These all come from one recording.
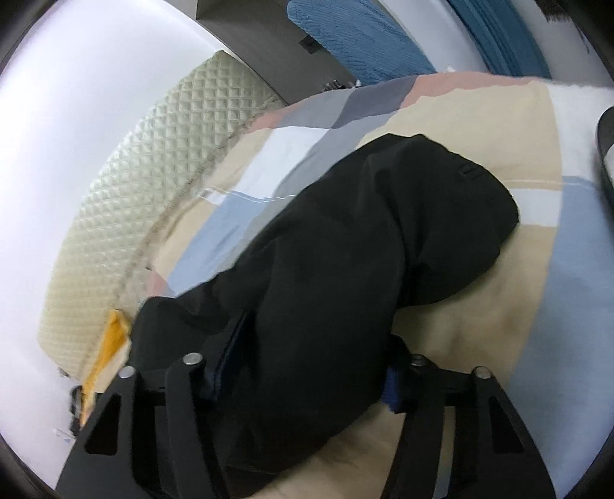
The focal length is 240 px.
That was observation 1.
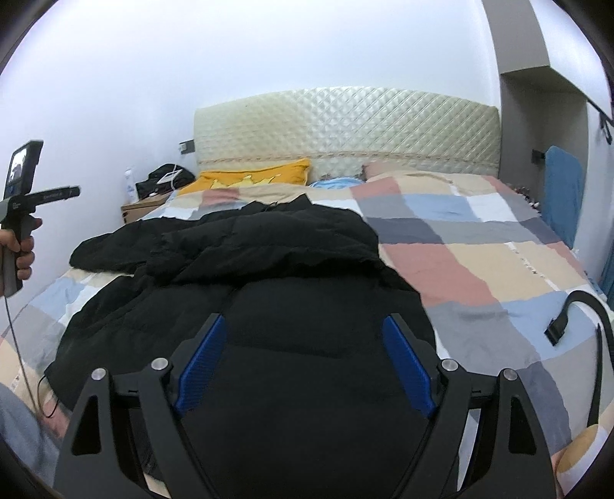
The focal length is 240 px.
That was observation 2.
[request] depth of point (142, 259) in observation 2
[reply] 0.478 m
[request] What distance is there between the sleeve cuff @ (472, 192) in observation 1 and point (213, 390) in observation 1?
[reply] 0.142 m
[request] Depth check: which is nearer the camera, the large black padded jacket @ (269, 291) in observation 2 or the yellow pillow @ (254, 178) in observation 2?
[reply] The large black padded jacket
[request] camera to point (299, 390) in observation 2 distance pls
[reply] 0.191 m
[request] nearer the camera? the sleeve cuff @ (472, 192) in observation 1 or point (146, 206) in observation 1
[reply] The sleeve cuff @ (472, 192) in observation 1
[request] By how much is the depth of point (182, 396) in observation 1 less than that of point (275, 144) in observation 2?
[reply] 1.073 m
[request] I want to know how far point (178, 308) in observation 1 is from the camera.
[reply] 0.130 m
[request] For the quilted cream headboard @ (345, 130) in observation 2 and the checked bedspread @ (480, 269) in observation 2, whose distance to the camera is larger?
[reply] The quilted cream headboard
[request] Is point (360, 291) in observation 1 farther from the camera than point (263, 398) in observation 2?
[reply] No
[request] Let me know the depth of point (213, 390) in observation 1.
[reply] 0.064 m
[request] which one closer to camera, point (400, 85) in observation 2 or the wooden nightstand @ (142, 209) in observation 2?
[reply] Point (400, 85) in observation 2
